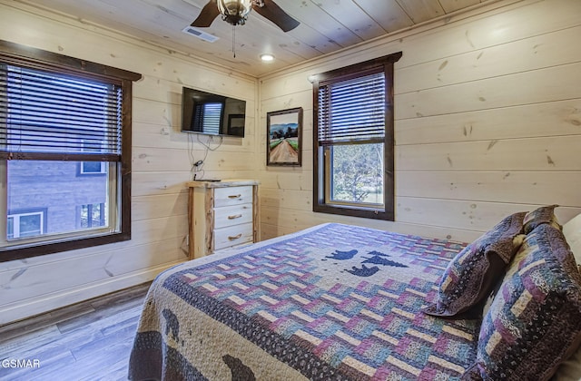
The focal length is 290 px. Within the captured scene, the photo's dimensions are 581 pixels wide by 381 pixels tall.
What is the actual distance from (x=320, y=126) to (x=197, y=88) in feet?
4.89

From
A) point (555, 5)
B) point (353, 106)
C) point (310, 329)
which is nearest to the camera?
point (310, 329)

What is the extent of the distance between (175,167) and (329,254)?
7.04 feet

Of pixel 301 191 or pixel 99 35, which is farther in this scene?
pixel 301 191

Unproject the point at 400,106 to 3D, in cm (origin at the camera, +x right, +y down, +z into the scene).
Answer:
(103, -78, 271)

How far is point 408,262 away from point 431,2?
1.99m

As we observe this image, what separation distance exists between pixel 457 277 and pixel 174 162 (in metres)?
2.91

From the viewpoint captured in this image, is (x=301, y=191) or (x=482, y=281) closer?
(x=482, y=281)

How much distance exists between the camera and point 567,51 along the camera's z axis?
198 cm

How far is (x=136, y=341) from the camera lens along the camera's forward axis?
1.47 meters

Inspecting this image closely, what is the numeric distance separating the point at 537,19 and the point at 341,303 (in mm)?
2468

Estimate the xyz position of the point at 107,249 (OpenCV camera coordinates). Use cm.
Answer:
(-174, 57, 277)

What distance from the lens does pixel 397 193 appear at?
2.75 meters

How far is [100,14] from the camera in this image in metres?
2.42

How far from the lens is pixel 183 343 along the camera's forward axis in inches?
48.2

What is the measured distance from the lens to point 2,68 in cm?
217

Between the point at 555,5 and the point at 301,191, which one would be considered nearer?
the point at 555,5

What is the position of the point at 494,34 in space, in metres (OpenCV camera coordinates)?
(1.57, -1.21, 2.23)

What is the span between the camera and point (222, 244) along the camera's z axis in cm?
313

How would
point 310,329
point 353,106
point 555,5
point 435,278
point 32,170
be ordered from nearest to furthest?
point 310,329 < point 435,278 < point 555,5 < point 32,170 < point 353,106

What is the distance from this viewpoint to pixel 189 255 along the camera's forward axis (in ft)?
10.8

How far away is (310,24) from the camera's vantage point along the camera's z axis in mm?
2559

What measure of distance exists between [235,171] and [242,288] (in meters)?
2.62
